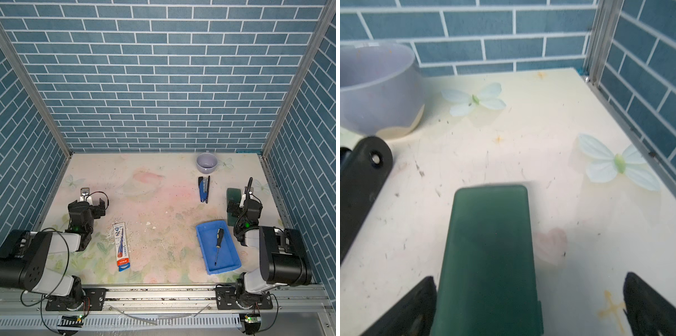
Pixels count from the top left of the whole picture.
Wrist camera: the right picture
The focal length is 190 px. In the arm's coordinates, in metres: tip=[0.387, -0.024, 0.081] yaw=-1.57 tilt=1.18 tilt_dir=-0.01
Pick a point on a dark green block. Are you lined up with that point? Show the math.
Dark green block: pixel (488, 247)
Where the gripper would land if lowered straight down: (522, 299)
Error right in the image ≈ -0.027 m
Error up in the image ≈ 0.033 m
Image right, in the arm's axes = (cos(yaw), sin(yaw)) = (cos(-1.57), sin(-1.57)) = (0.001, -1.000)
Image up, in the arm's axes = (-sin(yaw), cos(yaw)) = (1.000, 0.001)
Move = error right × image right + error up × image up = -0.027 × (0.001, -1.000) + 0.033 × (1.000, 0.001) = (0.033, 0.027) m
New position = tip + move = (0.387, -0.024) + (0.033, 0.027) = (0.420, 0.003) m
Distance to move = √(0.033² + 0.027²) = 0.043 m
Lined up (within 0.02 m)? 0.043 ≥ 0.02, so no
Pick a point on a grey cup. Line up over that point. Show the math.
Grey cup: pixel (360, 87)
Where the gripper would land if lowered straight down: (522, 299)
Error right in the image ≈ -0.157 m
Error up in the image ≈ 0.156 m
Image right, in the arm's axes = (cos(yaw), sin(yaw)) = (cos(-1.57), sin(-1.57)) = (0.001, -1.000)
Image up, in the arm's axes = (-sin(yaw), cos(yaw)) = (1.000, 0.001)
Move = error right × image right + error up × image up = -0.157 × (0.001, -1.000) + 0.156 × (1.000, 0.001) = (0.156, 0.157) m
New position = tip + move = (0.387, -0.024) + (0.156, 0.157) = (0.543, 0.133) m
Distance to move = √(0.156² + 0.157²) = 0.221 m
Lined up already (within 0.02 m)? 0.221 ≥ 0.02, so no
